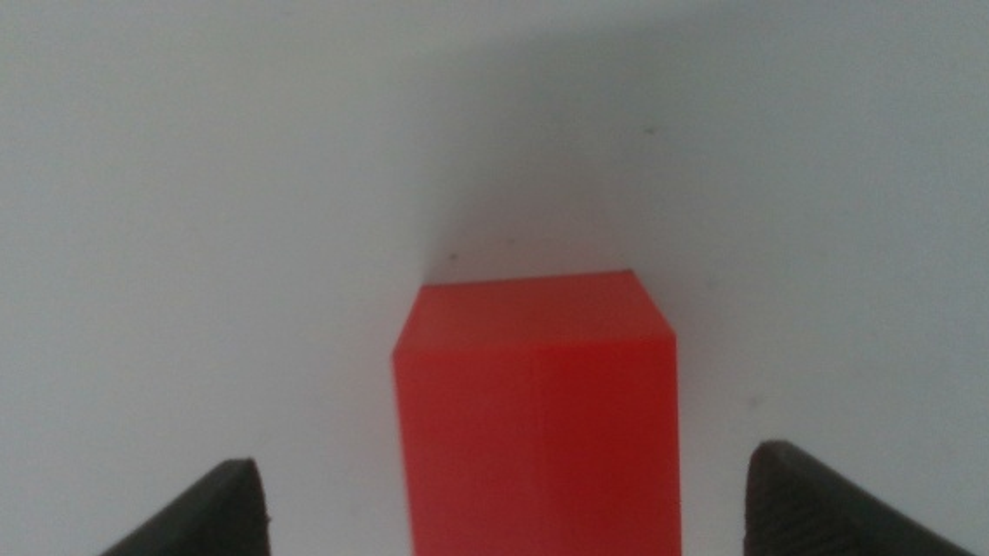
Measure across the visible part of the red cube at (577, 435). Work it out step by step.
Physical span ~ 4.9 cm
Edge pixels: (402, 445), (676, 430)
Span in the image = sqrt((676 - 402)**2 + (445 - 430)**2) = 274 px
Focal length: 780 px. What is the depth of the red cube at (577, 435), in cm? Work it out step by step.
Depth = focal length * physical span / span in the image = 780 * 4.9 / 274 = 13.9 cm
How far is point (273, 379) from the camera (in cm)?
18.5
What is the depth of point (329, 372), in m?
0.18
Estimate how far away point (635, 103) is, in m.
0.17
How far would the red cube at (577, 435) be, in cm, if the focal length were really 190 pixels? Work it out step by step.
Depth = focal length * physical span / span in the image = 190 * 4.9 / 274 = 3.4 cm
